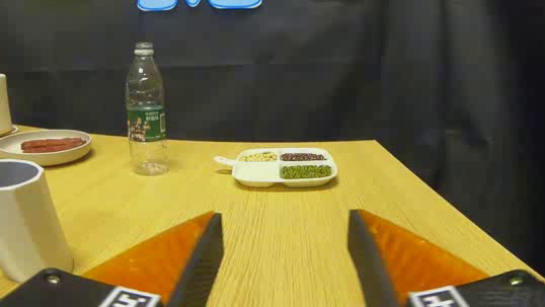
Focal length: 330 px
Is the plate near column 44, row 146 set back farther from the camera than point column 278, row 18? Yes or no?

no

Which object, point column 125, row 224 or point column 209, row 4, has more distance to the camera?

point column 209, row 4

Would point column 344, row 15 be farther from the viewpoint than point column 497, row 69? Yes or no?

yes

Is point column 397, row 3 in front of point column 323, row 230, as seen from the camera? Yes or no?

no

